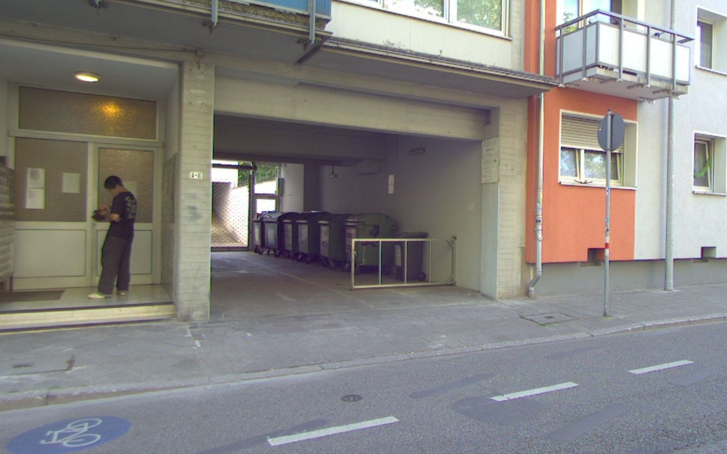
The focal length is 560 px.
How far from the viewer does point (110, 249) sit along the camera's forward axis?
853cm

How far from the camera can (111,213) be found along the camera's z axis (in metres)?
8.40

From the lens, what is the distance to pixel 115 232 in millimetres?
8574

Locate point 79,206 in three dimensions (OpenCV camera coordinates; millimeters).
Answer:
(-4505, -314, 9611)

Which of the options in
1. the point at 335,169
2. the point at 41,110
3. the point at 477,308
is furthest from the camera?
the point at 335,169

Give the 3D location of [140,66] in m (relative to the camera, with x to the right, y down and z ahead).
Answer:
(-3.05, -2.14, 8.15)

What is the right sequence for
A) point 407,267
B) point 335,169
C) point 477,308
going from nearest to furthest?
point 477,308
point 407,267
point 335,169

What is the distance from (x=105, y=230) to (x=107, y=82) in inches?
98.2

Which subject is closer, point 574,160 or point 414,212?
point 574,160

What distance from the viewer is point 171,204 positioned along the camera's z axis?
8056 mm

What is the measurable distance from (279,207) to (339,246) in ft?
17.0

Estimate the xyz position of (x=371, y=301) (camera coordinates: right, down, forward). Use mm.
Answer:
(153, 1150, 9056)

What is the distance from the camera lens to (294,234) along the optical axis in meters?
17.7

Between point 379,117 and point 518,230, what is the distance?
3.22 m

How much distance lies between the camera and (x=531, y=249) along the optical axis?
994cm

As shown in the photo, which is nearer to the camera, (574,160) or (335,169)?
(574,160)

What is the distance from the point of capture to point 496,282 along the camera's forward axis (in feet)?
32.4

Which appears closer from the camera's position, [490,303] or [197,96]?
[197,96]

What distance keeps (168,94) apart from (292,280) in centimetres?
429

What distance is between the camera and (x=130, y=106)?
982 centimetres

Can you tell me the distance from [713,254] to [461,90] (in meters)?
7.82

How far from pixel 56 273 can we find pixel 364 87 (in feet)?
18.4

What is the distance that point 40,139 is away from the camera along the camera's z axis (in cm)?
939
